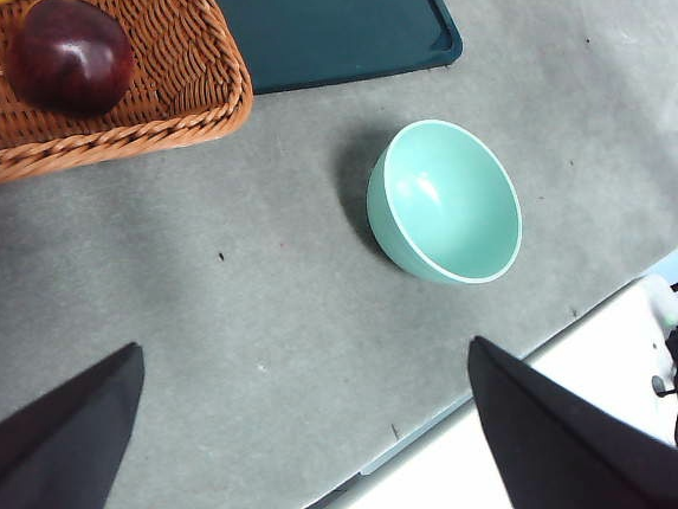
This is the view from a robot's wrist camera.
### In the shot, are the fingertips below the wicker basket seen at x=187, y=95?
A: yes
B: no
A: yes

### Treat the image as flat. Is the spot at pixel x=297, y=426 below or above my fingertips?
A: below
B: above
A: below

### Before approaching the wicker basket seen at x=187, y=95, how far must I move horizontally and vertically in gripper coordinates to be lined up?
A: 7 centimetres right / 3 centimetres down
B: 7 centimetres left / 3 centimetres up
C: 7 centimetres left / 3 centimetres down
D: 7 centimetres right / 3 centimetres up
B: 7 centimetres left / 3 centimetres up

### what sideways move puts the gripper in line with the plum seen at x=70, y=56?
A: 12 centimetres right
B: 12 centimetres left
B: 12 centimetres left

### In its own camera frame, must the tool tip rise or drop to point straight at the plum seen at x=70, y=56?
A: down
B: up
B: up

